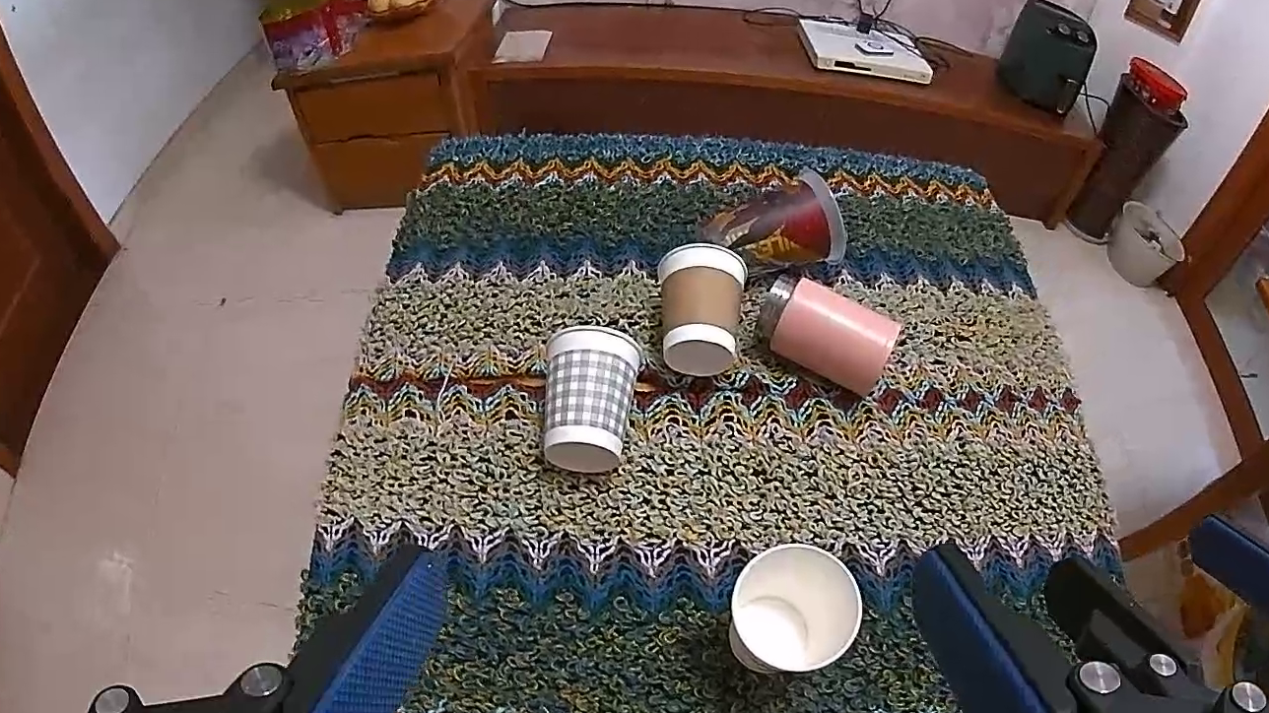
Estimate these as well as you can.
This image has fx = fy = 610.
Q: Measure the straight-line distance from the brown cup located at (701,283) to the knitted zigzag cloth located at (580,696). Use cm. Return JSON.
A: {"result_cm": 30.2}
Q: Measure the straight-line distance from the white paper cup located at (794,598) to the pink tumbler located at (816,327). Use cm. Return JSON.
A: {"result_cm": 20.7}
Q: I'd like to know the width of the pink tumbler. Use cm. Return JSON.
A: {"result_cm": 6.2}
Q: Along its longest axis, how long is the pink tumbler in cm? Return JSON.
A: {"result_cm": 10.4}
Q: is the brown cup located at (701,283) thinner than 3 cm across
Return JSON.
A: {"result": false}
Q: Please estimate the real-world length of the brown cup located at (701,283), taking its longest visible dimension. Use cm. Return JSON.
A: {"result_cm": 10.1}
Q: Need the closer of the pink tumbler and the knitted zigzag cloth to the camera. Return JSON.
A: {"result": "knitted zigzag cloth"}
